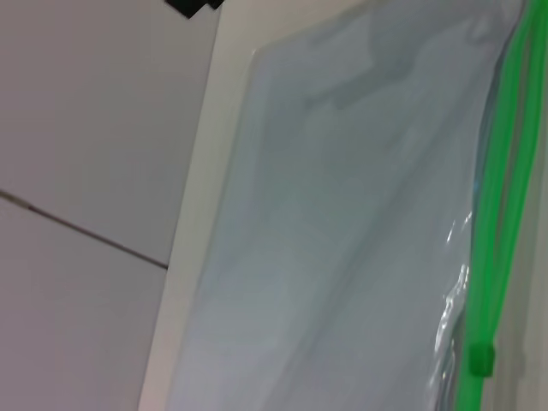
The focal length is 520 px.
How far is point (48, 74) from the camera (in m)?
0.374
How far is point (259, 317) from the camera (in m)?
0.326
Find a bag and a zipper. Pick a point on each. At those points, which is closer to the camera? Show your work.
Bag: pixel (342, 223), depth ≈ 31.1 cm
Zipper: pixel (492, 232), depth ≈ 24.5 cm
Compare the depths: 24.5 < 31.1
Answer: zipper
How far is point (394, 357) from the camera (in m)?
0.252
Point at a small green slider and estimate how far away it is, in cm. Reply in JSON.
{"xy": [481, 360], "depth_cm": 22.4}
